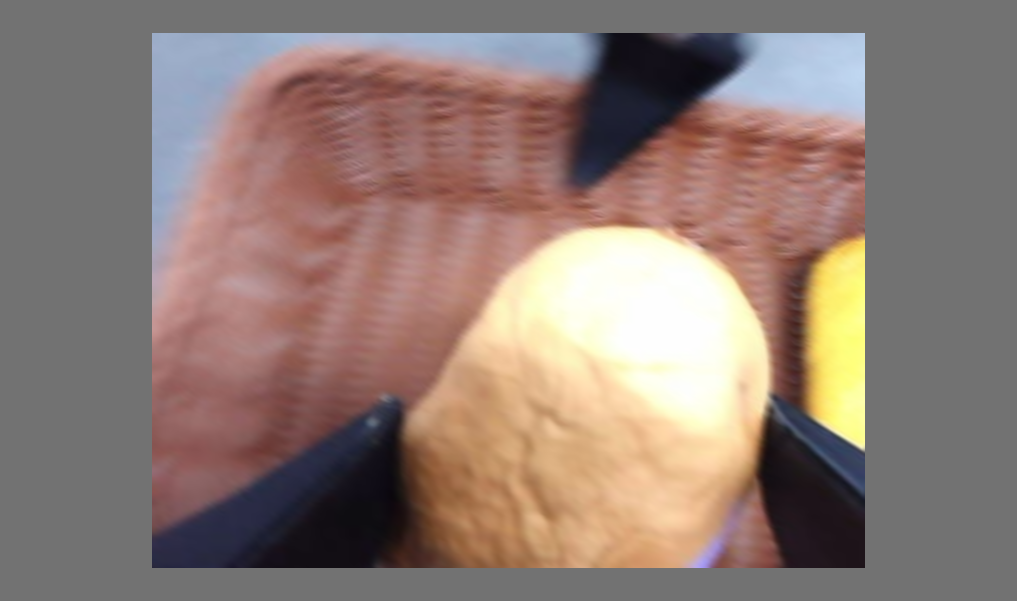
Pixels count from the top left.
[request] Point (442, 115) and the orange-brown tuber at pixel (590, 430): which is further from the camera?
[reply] point (442, 115)
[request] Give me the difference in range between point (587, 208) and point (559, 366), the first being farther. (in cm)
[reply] 24.9
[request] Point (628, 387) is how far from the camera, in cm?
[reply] 10.7
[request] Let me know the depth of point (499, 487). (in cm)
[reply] 11.5
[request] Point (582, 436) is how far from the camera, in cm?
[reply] 11.0
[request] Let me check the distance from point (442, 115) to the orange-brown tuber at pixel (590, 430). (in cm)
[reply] 24.6
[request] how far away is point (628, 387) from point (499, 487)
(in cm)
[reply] 2.7
